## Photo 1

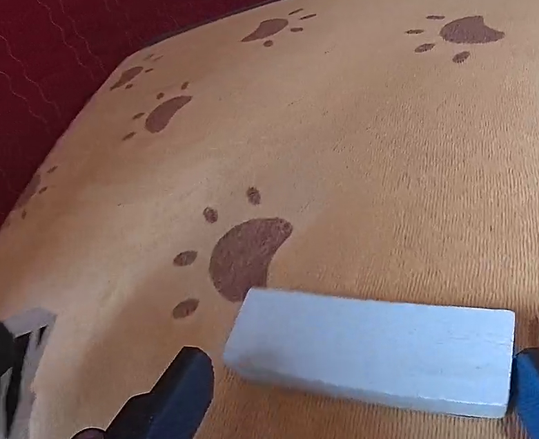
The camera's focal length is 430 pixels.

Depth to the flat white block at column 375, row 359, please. 4.6in
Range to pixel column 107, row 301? 8.1in
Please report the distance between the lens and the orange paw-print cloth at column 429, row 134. 7.3in
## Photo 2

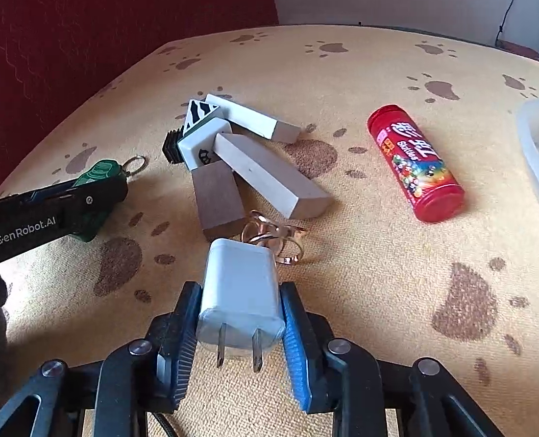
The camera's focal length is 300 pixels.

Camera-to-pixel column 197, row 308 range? 4.0in
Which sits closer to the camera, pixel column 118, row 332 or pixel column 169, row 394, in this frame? Pixel column 169, row 394
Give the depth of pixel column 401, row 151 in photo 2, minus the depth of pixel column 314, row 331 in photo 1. 1.5in
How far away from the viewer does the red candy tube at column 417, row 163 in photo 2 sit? 6.2in
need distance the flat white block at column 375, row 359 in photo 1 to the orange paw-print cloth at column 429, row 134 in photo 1 4.5in
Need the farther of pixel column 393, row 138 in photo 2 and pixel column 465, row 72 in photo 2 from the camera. Pixel column 465, row 72 in photo 2
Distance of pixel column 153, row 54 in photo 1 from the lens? 17.4in
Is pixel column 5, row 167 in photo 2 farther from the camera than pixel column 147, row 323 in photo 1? Yes
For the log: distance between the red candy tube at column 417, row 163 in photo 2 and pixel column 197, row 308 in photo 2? 5.5in
